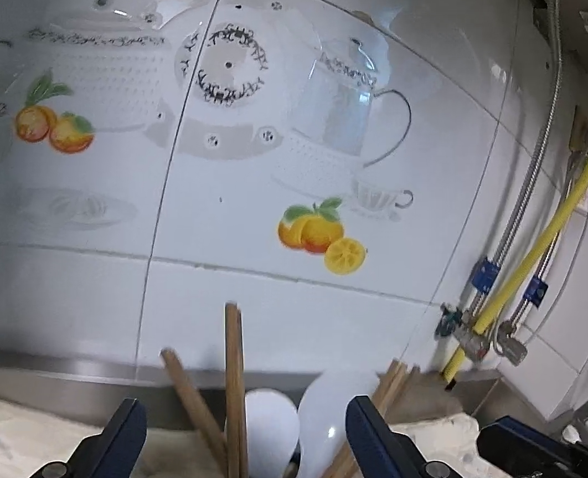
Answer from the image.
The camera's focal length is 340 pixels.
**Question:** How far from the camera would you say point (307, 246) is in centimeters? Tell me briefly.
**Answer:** About 30.9 cm.

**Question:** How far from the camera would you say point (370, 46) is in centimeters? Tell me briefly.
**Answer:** About 26.5 cm.

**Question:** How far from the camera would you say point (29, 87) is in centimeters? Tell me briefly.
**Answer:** About 17.5 cm.

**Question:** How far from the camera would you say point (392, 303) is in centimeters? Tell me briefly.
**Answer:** About 37.9 cm.

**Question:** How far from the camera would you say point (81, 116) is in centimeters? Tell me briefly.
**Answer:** About 20.0 cm.

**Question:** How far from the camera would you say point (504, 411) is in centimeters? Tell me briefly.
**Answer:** About 51.2 cm.

